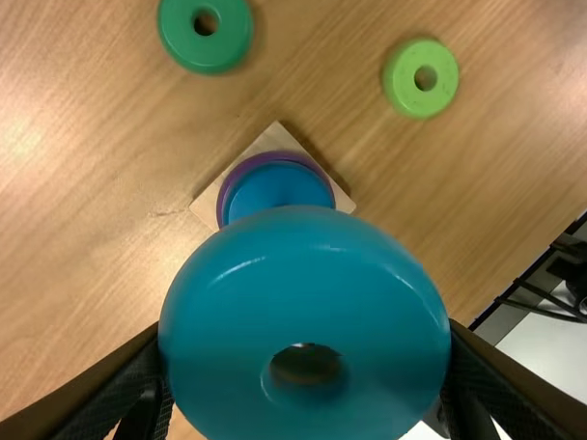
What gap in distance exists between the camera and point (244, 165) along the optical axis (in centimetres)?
23.4

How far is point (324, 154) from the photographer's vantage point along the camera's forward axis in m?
0.28

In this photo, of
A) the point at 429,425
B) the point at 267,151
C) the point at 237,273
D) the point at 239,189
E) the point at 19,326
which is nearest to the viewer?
the point at 237,273

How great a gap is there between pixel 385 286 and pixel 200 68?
0.691 ft

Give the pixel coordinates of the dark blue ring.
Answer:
(281, 187)

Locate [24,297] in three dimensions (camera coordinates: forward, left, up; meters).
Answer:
(0.271, 0.191, -0.055)

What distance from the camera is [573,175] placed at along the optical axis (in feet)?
1.02

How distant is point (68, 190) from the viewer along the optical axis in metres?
0.26

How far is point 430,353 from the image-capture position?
0.243ft

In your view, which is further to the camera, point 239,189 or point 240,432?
point 239,189

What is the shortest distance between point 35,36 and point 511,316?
17.17 inches

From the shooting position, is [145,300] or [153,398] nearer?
[153,398]

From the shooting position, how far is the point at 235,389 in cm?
7.7

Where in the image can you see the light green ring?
[405, 93]

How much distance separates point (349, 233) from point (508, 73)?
28.3 cm

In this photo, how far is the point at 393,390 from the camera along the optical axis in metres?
0.08

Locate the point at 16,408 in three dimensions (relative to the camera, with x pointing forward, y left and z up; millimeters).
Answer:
(291, 210, -143)

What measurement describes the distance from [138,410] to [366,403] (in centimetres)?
4.4

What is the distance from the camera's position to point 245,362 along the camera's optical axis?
0.246 ft

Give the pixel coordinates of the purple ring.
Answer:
[272, 156]

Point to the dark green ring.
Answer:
(213, 51)

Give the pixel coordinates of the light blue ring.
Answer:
(304,265)
